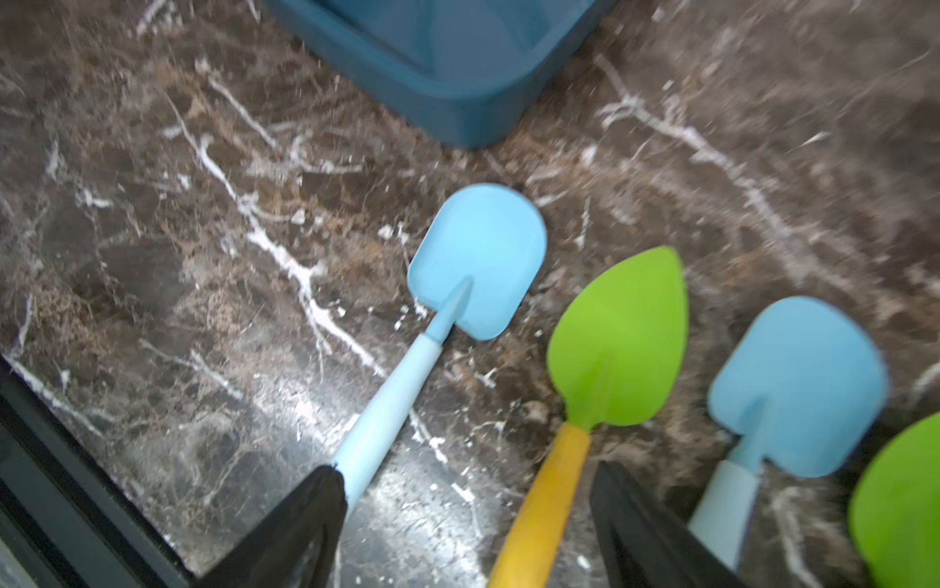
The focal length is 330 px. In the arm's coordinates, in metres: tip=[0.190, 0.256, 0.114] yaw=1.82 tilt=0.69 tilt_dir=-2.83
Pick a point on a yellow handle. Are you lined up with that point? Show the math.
Yellow handle: pixel (527, 556)
Where the gripper would land, going straight down: (478, 425)
Offset right in the picture ≈ 0.025 m
Offset up in the picture ≈ -0.052 m
Picture right, in the arm's axes = (cos(yaw), sin(yaw)) = (cos(1.82), sin(1.82)) = (-0.247, 0.969)
Picture up, in the arm's axes = (-sin(yaw), cos(yaw)) = (-0.969, -0.247)
Move = offset right * picture right + offset up * picture up = 0.025 * (-0.247, 0.969) + (-0.052) * (-0.969, -0.247) = (0.044, 0.037) m
New position = tip + move = (0.190, 0.256) + (0.044, 0.037) = (0.234, 0.293) m
Distance to move = sqrt(0.044^2 + 0.037^2) = 0.057 m
Lined up (within 0.02 m)? 0.057 >= 0.02, so no
